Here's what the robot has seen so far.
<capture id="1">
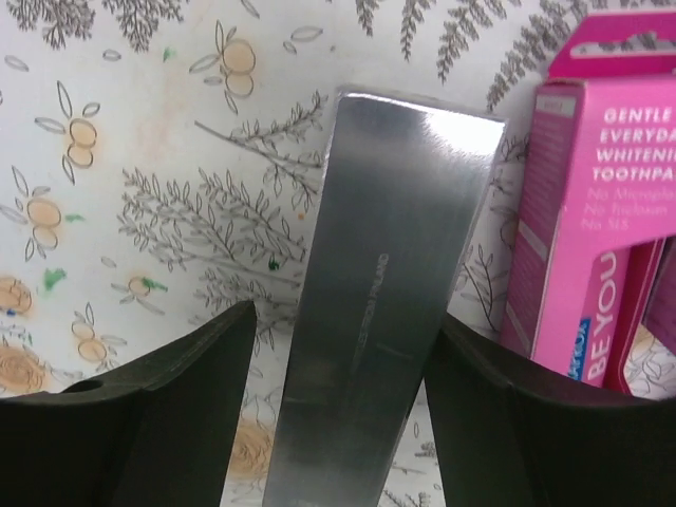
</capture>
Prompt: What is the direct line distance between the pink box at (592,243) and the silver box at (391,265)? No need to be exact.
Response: 2 in.

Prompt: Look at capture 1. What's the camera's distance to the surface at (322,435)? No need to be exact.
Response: 5 in.

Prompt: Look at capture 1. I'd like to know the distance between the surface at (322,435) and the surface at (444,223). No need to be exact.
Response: 3 in.

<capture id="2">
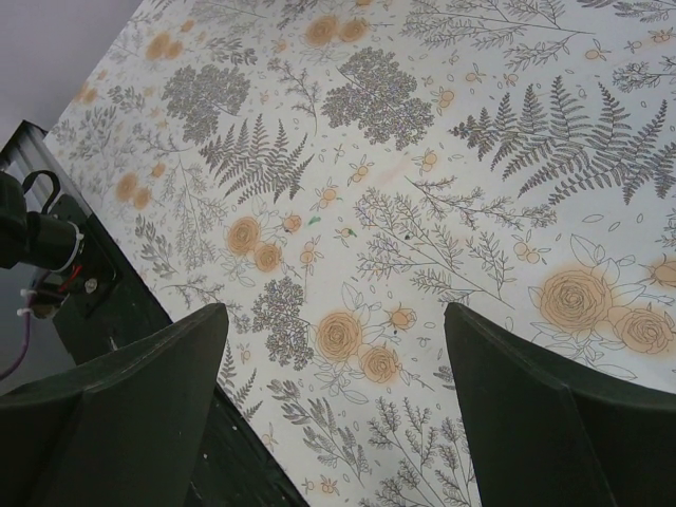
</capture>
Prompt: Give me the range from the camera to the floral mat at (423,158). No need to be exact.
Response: 14 in.

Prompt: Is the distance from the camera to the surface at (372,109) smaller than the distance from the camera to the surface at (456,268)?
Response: Nope.

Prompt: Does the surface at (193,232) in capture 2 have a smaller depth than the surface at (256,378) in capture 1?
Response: Nope.

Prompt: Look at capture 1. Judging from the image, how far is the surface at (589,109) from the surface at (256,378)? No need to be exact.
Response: 6 in.

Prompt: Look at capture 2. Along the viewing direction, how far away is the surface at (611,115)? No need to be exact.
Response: 11 in.

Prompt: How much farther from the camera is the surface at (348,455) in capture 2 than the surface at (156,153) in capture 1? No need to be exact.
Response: 7 in.

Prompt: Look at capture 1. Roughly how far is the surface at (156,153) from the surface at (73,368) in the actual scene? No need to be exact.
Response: 4 in.

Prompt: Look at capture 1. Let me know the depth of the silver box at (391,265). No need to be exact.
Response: 4 in.

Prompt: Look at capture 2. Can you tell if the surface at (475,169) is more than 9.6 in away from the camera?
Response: Yep.

